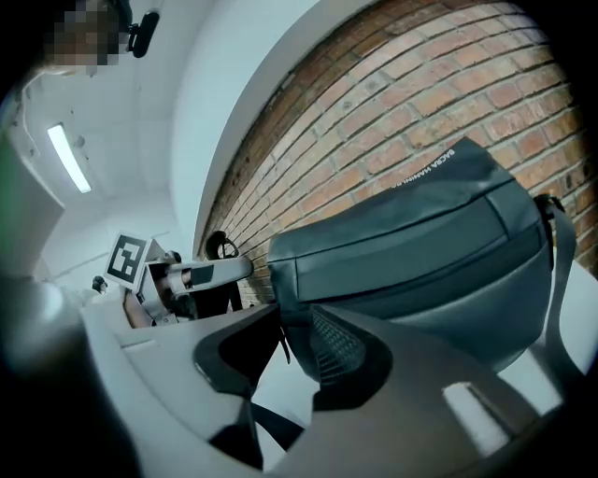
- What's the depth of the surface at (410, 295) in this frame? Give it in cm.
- around 8.5 cm
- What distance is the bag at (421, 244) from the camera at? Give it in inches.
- around 3.5 in
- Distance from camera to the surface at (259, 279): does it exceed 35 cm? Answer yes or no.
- yes
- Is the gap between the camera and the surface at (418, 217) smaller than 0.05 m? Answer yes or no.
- no
